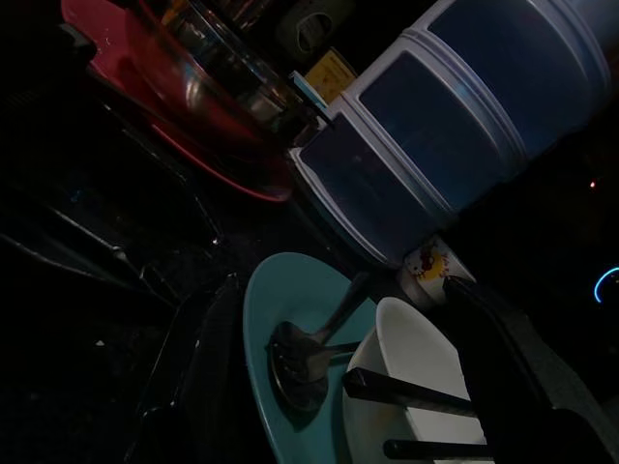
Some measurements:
Of pixel (258, 241) and pixel (437, 101), the one with the larger depth is pixel (437, 101).
Seen from the camera, pixel (223, 171) lies at a depth of 0.276 metres.
Pixel (272, 246) appears at a camera distance of 0.289 metres.
